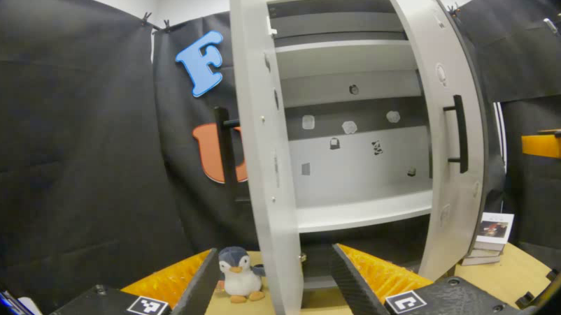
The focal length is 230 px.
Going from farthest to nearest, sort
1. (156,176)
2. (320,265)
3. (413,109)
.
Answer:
(156,176) → (413,109) → (320,265)

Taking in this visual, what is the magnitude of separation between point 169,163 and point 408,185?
1023mm

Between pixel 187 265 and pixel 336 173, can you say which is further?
pixel 336 173

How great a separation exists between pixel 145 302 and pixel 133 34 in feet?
3.85

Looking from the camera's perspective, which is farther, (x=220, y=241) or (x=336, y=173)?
(x=220, y=241)

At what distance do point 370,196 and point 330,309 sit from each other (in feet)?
1.32

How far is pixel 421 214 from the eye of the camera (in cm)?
42.2

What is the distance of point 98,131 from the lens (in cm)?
61.6

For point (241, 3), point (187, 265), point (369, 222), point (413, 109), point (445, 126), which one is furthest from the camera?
point (413, 109)

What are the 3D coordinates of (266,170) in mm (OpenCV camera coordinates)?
(-13, 14, 220)

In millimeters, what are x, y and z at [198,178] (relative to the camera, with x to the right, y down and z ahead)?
(-387, 114, 1001)

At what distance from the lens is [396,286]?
8.3 centimetres

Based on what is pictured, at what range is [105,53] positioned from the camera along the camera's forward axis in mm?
600

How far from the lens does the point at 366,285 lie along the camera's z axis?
89 mm

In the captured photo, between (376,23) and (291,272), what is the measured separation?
0.79 meters

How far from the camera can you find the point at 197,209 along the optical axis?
3.326 feet

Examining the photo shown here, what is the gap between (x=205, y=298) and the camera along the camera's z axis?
0.10 m

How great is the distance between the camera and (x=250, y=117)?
0.20 meters

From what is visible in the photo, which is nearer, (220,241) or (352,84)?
(352,84)

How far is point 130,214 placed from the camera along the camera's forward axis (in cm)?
71.3

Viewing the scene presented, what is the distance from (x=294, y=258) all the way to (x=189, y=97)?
93.2cm

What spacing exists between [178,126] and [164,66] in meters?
0.37

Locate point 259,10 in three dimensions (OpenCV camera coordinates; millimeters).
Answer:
(-34, -279, 295)
